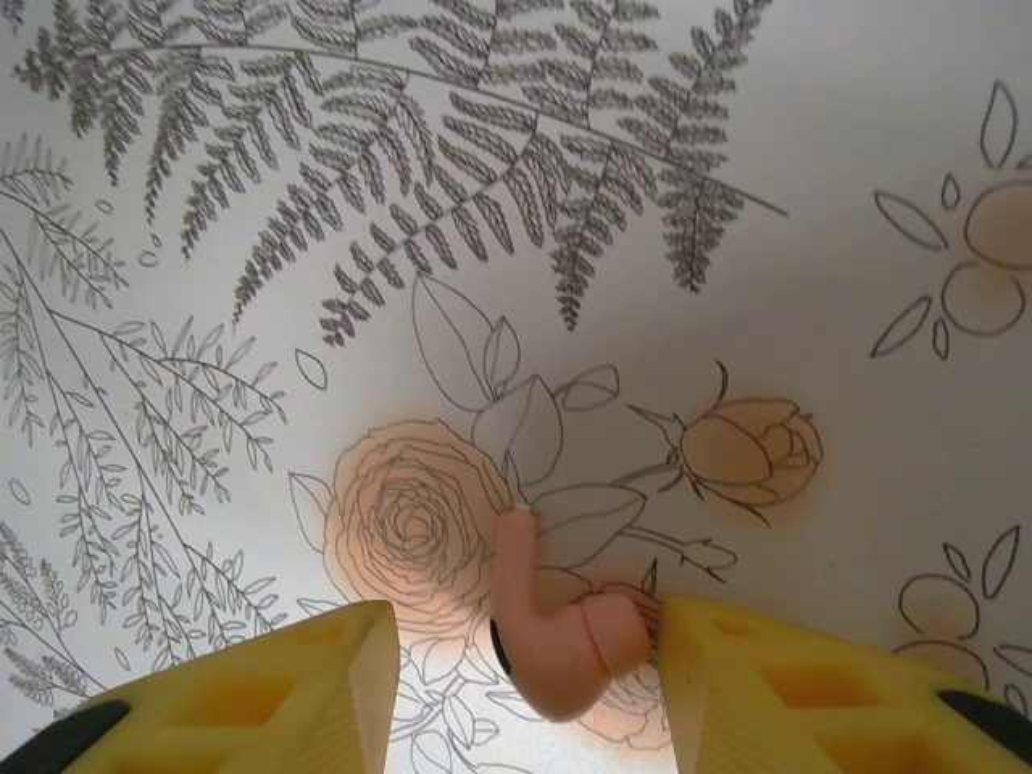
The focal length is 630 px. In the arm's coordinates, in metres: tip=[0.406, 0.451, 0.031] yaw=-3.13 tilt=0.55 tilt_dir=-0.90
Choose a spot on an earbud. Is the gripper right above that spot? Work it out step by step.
Earbud: pixel (560, 657)
Spot straight below the gripper: (537, 616)
Gap right in the image ≈ 0.003 m
Gap up in the image ≈ -0.005 m
Image right, in the arm's axes = (cos(yaw), sin(yaw)) = (cos(-3.13), sin(-3.13)) = (-1.000, -0.012)
Image up, in the arm's axes = (-sin(yaw), cos(yaw)) = (0.012, -1.000)
Move = gap right × image right + gap up × image up = 0.003 × (-1.000, -0.012) + (-0.005) × (0.012, -1.000) = (-0.003, 0.005) m
Target = tip + move = (0.406, 0.451) + (-0.003, 0.005) = (0.403, 0.456) m
Distance to move = √((-0.003)² + 0.005²) = 0.006 m
Lined up (within 0.02 m)? 0.006 < 0.02, so yes
